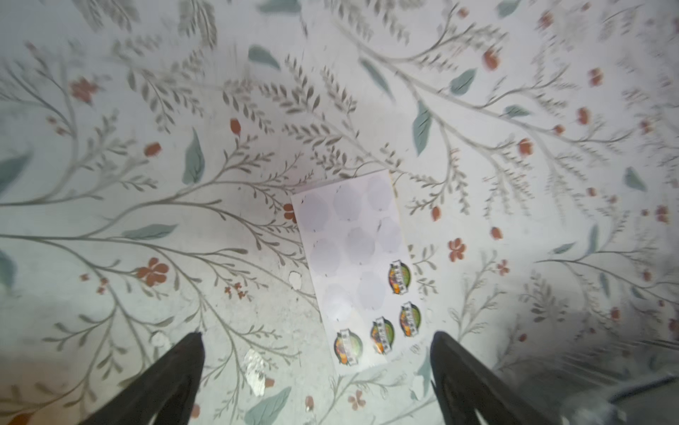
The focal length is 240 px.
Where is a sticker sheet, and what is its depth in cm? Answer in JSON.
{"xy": [371, 306], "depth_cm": 16.1}
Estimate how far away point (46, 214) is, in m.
0.129
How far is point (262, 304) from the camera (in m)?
0.148
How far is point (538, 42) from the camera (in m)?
0.195
